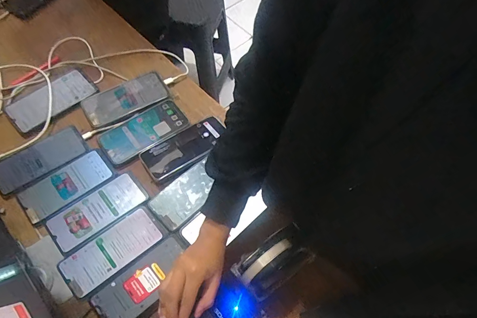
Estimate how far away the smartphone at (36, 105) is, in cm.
60.1
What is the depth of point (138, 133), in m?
0.58
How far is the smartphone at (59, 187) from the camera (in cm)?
53.4
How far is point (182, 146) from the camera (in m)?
0.56
